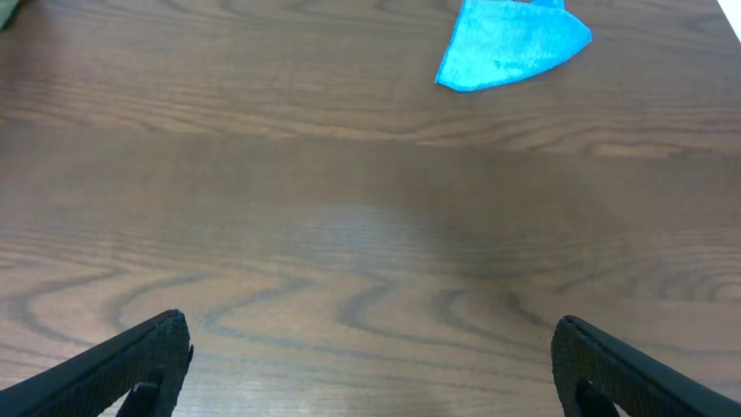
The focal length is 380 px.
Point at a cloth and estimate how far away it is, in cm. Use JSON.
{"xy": [518, 38], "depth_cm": 51.6}
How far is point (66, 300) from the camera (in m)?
0.377
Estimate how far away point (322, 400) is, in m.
0.345
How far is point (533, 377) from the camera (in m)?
0.358
